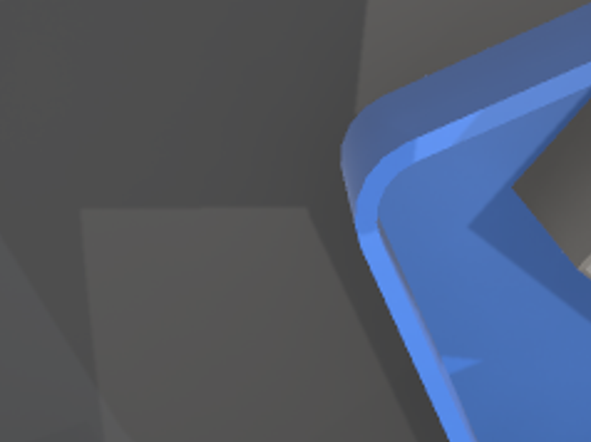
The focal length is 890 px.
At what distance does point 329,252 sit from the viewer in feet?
0.386

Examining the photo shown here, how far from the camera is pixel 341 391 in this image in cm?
12.5

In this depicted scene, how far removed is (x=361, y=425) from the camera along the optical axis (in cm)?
12.7

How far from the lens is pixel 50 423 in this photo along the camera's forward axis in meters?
0.126

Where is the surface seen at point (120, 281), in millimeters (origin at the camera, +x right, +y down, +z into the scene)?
(-23, 8, 119)

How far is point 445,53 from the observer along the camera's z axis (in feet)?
0.358

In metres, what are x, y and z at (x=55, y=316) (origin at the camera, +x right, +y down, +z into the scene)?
(-0.032, 0.013, 0.120)

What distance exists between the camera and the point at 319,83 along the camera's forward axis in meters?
0.110

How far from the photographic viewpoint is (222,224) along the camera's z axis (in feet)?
0.381

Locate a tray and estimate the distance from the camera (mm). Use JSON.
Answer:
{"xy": [572, 361], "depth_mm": 120}

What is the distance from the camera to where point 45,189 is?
0.114 m
